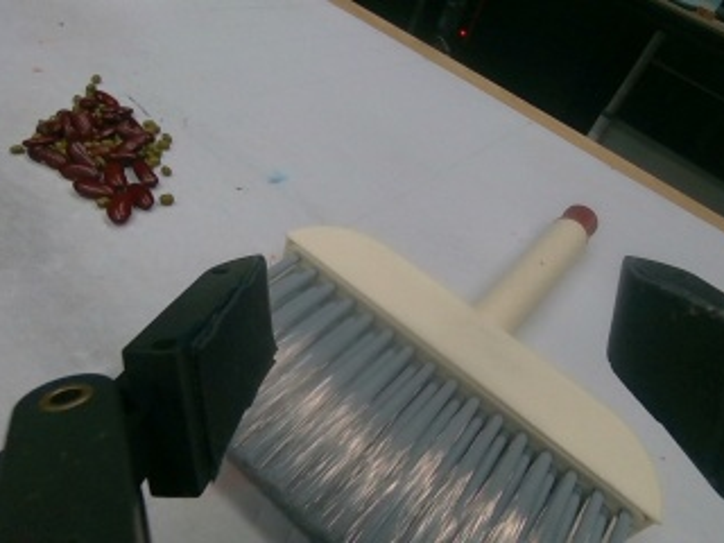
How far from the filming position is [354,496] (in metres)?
0.144

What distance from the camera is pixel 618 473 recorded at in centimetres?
15.1

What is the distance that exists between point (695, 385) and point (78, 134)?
0.255m

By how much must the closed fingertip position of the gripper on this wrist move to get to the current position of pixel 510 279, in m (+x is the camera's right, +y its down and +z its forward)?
(0.054, -0.003, 0.123)

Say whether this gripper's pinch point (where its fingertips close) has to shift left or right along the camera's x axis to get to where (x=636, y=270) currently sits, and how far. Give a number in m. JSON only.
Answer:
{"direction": "right", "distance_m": 0.033}

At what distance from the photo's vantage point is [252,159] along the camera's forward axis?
265 millimetres

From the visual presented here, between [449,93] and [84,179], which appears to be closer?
[84,179]

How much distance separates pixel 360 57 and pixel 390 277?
29.0cm

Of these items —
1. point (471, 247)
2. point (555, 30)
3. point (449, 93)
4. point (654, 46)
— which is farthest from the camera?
point (555, 30)

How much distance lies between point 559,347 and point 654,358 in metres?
0.153

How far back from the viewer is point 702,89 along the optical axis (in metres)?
1.342

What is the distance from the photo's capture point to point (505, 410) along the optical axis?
16.2 centimetres

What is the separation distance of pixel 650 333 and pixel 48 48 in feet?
1.100

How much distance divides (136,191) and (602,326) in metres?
0.233

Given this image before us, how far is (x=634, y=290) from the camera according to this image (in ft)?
0.281

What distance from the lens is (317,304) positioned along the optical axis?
191 mm

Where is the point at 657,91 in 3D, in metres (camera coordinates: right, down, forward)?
(0.897, -0.546, 1.416)

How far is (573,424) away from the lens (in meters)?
0.161

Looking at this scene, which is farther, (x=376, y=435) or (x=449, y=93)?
(x=449, y=93)

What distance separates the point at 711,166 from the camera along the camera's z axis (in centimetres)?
141.1

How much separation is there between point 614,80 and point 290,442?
169.8 cm

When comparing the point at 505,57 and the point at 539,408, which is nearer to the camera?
the point at 539,408

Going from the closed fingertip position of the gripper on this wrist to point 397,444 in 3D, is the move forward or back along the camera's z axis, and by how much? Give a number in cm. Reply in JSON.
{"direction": "forward", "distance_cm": 4.6}

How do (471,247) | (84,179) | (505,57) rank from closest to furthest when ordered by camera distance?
(84,179) → (471,247) → (505,57)

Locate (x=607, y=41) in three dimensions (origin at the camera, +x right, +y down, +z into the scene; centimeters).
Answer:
(76.9, -71.9, 147.2)

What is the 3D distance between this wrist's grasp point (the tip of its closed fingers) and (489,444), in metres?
0.073

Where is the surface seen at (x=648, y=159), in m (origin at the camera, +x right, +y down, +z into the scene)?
(0.926, -0.362, 1.513)
